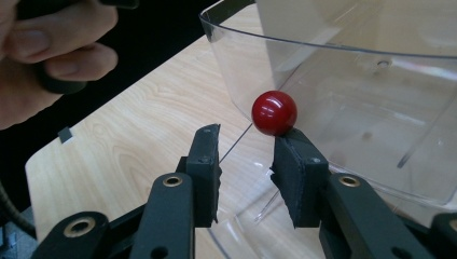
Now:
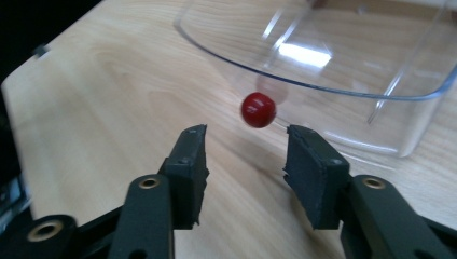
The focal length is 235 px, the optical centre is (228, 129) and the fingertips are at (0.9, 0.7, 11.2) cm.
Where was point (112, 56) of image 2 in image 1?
[136, 162]
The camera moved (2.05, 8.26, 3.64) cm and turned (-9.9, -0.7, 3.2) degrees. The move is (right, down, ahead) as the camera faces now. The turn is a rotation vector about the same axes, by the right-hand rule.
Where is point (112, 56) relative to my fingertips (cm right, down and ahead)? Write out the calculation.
Match in image 1: (136, 162)
Lens distortion: small
With the camera's turn undone = (136, 162) rotated by (9.9, 0.7, -3.2) degrees = (141, 126)
Parallax in y = 126 − 56 = 70 px
Pixels from centre = 126 − 129 = -3 px
Depth = (focal length × move down − pixels from centre × move ahead) / parallax = (235 × 8.26 − (-3) × 3.64) / 70 = (1941.1 − (-10.92)) / 70 = 1952.02 / 70 = 27.9 cm
Right of the camera = (x − centre x) × depth / focal length = (112 − 228) × 27.9 / 235 = -13.8 cm
Down from the camera = (y − centre y) × depth / focal length = (56 − 129) × 27.9 / 235 = -8.7 cm
From the fingertips = (right, down, depth) − fingertips = (-13.8, -8.7, 27.9) − (0.9, 0.7, 11.2) = (-14.7, -9.4, 16.7) cm
Would the fingertips close on that exact spot? no
